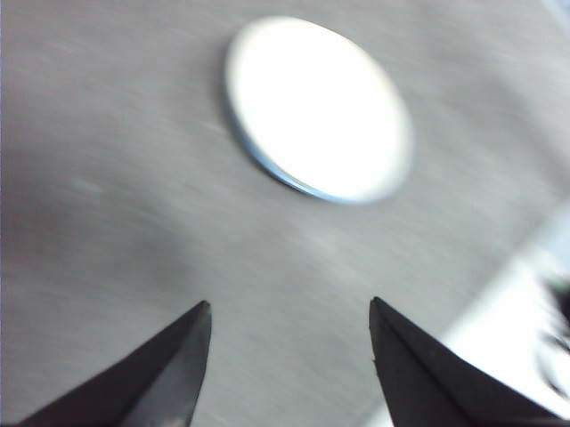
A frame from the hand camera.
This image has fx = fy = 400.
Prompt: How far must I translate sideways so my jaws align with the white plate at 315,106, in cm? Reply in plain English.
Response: The side-to-side move that centers the gripper on the white plate at 315,106 is 2.6 centimeters right.

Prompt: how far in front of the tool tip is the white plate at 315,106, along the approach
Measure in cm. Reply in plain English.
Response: Counting only the direction the gripper points, the white plate at 315,106 is ahead of the jaw tips by 35.7 centimeters.

